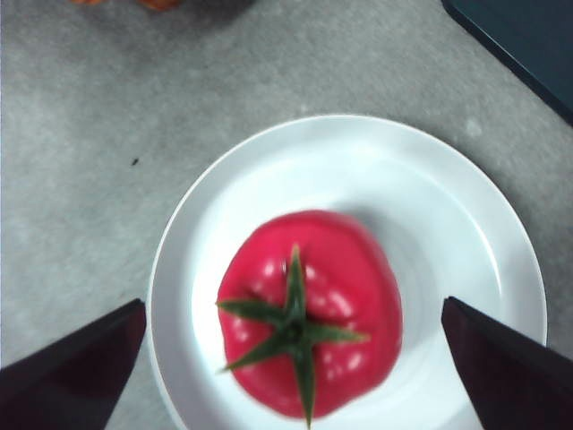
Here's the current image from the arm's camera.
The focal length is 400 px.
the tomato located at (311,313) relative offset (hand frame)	0.005m to the right / 0.013m down / 0.017m forward
